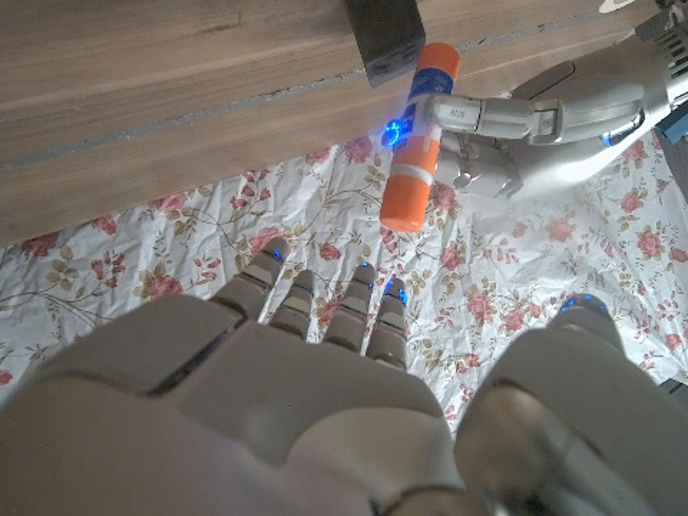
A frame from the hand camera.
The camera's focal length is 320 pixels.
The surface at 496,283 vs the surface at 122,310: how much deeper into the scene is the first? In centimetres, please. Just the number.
12.1

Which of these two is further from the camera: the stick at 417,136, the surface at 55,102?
surface at 55,102

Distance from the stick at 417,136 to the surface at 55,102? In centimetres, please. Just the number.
29.3

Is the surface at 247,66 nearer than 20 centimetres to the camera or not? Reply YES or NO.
NO

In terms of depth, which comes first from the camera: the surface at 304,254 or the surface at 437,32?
surface at 437,32

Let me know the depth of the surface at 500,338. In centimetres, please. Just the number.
70.5

